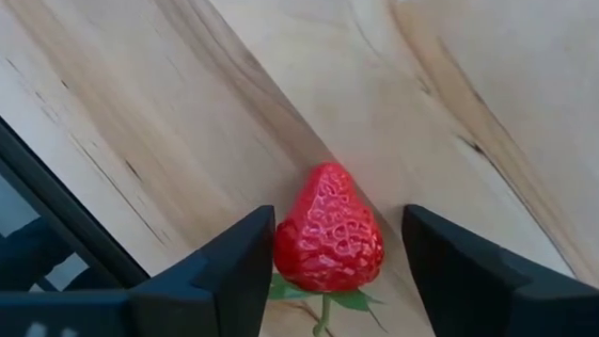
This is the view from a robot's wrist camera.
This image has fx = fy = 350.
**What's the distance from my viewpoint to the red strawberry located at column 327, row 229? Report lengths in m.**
0.09 m

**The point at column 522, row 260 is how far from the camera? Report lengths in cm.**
7 cm

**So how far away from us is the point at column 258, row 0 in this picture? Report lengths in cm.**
10 cm

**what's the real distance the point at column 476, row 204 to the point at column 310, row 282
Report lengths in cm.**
6 cm

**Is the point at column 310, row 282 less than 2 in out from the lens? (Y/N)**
N

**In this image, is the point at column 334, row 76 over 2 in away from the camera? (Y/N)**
Y

